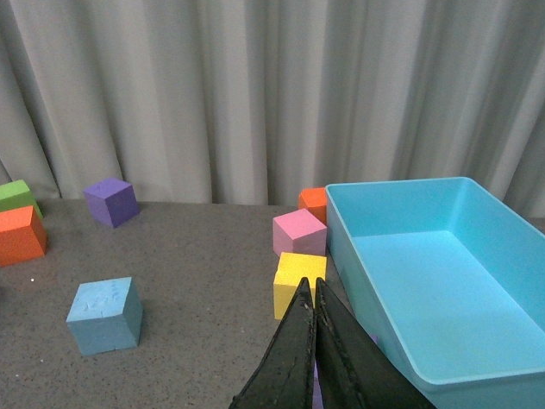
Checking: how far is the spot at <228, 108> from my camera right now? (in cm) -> Close to 59.1 centimetres.
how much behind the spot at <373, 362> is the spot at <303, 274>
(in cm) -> The gap is 33.6 centimetres.
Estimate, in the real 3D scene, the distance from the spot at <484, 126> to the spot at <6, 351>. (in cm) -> ~78.6 centimetres
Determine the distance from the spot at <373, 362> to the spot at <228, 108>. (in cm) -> That's roughly 56.8 centimetres.
